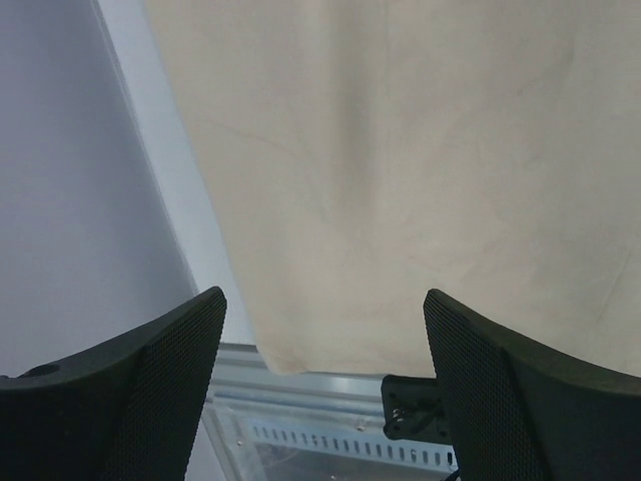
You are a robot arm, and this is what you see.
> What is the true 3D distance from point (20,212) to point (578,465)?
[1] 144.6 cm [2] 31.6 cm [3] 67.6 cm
2
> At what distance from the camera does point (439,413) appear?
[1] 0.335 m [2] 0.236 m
1
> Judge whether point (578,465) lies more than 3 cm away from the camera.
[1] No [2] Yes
2
